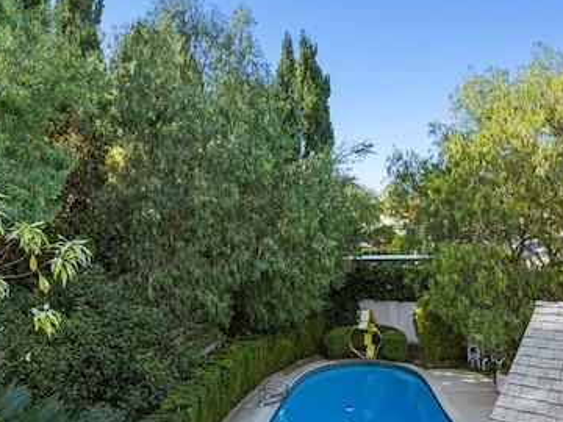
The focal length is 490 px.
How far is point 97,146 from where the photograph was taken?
1551 centimetres

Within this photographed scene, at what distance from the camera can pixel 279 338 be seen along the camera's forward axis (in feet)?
57.1

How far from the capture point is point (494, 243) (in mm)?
13341

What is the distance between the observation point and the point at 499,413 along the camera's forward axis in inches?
208

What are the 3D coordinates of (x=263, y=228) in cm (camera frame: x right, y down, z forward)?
(-51, 56, 1522)

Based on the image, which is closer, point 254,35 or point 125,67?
point 125,67

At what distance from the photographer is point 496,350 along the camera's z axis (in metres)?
14.3

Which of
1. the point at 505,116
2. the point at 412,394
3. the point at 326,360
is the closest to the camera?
the point at 505,116

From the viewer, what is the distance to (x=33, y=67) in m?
9.98

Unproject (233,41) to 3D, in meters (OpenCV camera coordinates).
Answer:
(-1.59, -5.87, 17.29)

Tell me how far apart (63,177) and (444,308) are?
10444 mm

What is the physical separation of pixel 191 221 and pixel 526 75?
1004 cm

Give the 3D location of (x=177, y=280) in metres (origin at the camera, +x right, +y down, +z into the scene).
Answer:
(-2.82, 1.93, 13.83)

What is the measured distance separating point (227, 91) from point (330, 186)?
468 centimetres

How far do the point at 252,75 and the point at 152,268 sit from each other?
759cm

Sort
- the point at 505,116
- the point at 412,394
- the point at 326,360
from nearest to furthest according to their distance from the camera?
the point at 505,116, the point at 412,394, the point at 326,360

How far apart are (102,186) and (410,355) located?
13.0 meters

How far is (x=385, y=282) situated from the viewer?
21.2 metres

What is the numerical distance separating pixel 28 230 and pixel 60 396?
6.95 m

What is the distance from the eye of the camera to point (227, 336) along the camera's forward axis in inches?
692

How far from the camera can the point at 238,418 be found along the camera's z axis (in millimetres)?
13154

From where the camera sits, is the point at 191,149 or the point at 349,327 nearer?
the point at 191,149

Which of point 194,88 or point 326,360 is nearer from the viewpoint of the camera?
point 194,88
